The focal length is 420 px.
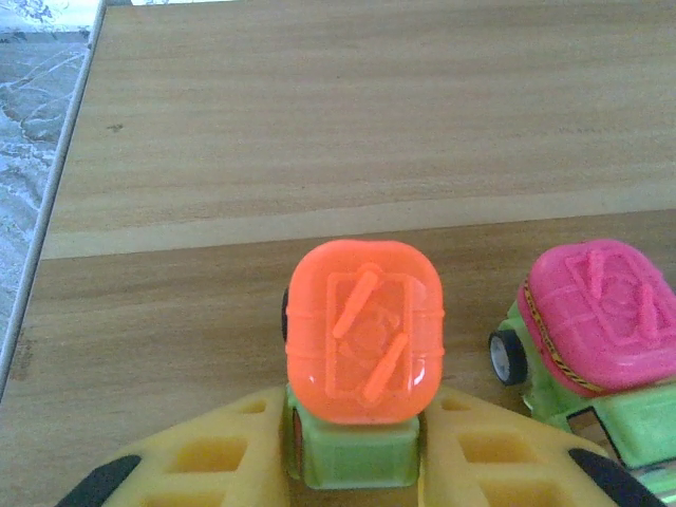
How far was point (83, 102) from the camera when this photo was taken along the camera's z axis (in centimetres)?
14.3

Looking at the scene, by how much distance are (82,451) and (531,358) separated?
4.06 inches

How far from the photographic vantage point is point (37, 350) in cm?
10.4

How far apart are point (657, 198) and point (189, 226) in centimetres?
14.4

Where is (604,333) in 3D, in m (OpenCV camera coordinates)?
(0.046, 0.014, 0.073)

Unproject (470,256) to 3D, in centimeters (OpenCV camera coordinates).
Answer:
(3.6, 0.1, 11.8)

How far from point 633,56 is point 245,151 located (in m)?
0.153

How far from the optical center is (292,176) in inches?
5.12

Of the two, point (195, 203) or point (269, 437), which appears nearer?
point (269, 437)

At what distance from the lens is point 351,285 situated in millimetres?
64

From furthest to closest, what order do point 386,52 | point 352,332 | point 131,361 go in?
point 386,52, point 131,361, point 352,332

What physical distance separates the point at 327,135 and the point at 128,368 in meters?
0.091

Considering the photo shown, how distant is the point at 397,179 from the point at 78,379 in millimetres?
103

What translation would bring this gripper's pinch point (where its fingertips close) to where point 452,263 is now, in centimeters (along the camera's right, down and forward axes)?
(2.9, -3.2, 2.4)

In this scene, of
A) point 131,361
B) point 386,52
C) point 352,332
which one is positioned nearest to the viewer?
point 352,332

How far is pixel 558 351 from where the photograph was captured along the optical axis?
0.257 ft

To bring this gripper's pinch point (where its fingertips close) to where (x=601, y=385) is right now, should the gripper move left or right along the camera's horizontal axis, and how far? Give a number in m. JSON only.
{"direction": "right", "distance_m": 0.045}

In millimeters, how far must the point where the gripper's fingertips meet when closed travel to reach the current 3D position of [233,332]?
36

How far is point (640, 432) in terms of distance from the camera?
0.070 meters

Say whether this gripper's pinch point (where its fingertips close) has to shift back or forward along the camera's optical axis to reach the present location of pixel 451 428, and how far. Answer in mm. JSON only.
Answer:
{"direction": "back", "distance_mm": 23}

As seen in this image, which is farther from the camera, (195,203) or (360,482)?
(195,203)

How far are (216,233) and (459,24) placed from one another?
13.0cm

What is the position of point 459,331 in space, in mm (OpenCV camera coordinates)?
(30, 20, 107)

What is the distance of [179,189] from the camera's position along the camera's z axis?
0.417 ft

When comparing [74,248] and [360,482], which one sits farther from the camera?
[74,248]

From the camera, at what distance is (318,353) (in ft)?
0.208

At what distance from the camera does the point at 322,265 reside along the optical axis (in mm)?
66
